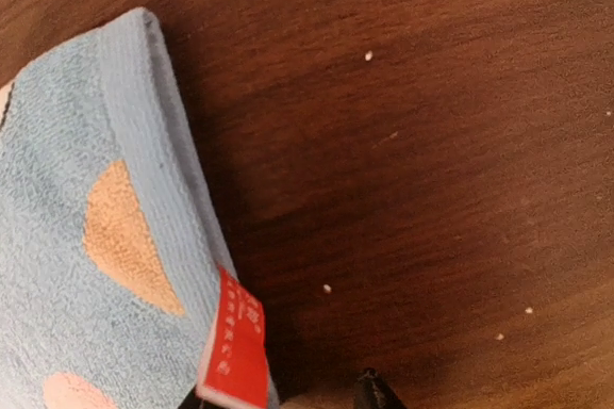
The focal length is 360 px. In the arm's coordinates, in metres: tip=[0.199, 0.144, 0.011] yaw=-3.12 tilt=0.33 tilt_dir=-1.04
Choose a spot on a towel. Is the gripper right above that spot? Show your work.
Towel: pixel (83, 250)
Spot straight below the gripper: (293, 374)
Gap right in the picture ≈ -0.056 m
Gap up in the picture ≈ 0.040 m
Picture right, in the arm's axes = (cos(yaw), sin(yaw)) = (cos(-3.12), sin(-3.12)) = (-1.000, -0.022)
Picture up, in the arm's axes = (-sin(yaw), cos(yaw)) = (0.022, -1.000)
Move = gap right × picture right + gap up × picture up = -0.056 × (-1.000, -0.022) + 0.040 × (0.022, -1.000) = (0.057, -0.039) m
New position = tip + move = (0.199, 0.144) + (0.057, -0.039) = (0.256, 0.105) m
Length of the move = √(0.057² + (-0.039)²) = 0.069 m
Lined up (within 0.02 m)? 0.069 ≥ 0.02, so no
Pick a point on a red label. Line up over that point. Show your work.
Red label: pixel (232, 370)
Spot straight below the gripper: (293, 374)
Gap right in the picture ≈ -0.009 m
Gap up in the picture ≈ 0.021 m
Picture right, in the arm's axes = (cos(yaw), sin(yaw)) = (cos(-3.12), sin(-3.12)) = (-1.000, -0.022)
Picture up, in the arm's axes = (-sin(yaw), cos(yaw)) = (0.022, -1.000)
Move = gap right × picture right + gap up × picture up = -0.009 × (-1.000, -0.022) + 0.021 × (0.022, -1.000) = (0.009, -0.021) m
New position = tip + move = (0.199, 0.144) + (0.009, -0.021) = (0.208, 0.123) m
Length of the move = √(0.009² + (-0.021)²) = 0.023 m
Lined up to begin with (within 0.02 m)? 0.023 ≥ 0.02, so no
